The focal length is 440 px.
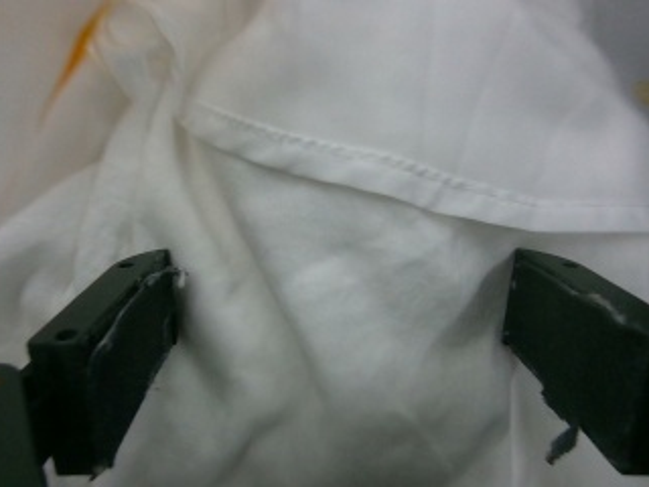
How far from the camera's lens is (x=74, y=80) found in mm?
146

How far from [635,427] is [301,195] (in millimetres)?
71

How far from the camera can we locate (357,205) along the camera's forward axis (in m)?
0.096

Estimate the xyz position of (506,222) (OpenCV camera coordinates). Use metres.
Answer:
(0.040, -0.005, 0.100)

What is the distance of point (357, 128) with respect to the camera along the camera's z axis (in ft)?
0.326

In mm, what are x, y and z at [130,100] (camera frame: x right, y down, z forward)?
(-61, -45, 136)

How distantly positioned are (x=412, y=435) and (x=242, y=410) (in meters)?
0.038

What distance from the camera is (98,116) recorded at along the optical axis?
145 mm

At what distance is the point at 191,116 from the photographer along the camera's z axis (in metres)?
0.106

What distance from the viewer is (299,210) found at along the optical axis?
3.80 inches

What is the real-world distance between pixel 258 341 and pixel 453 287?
4.5 cm

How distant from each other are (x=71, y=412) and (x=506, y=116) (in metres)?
0.110

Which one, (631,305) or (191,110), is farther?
(191,110)

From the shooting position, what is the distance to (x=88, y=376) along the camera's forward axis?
0.064 m

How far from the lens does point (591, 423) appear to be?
77mm

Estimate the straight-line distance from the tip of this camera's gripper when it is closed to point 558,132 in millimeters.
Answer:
65

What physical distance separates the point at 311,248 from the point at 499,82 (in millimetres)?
64

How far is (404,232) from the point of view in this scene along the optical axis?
0.096 m

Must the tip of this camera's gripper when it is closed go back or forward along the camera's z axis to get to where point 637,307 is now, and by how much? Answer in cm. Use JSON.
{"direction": "back", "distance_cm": 3.8}

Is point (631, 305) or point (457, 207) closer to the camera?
point (631, 305)

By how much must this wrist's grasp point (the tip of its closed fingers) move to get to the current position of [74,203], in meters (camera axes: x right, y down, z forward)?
(-0.083, -0.019, 0.019)

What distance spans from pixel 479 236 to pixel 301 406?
5.5 cm

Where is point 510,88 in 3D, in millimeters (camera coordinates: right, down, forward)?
(47, -39, 112)

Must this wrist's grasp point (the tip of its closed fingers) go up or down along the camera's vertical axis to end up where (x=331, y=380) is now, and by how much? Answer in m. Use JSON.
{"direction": "down", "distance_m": 0.023}
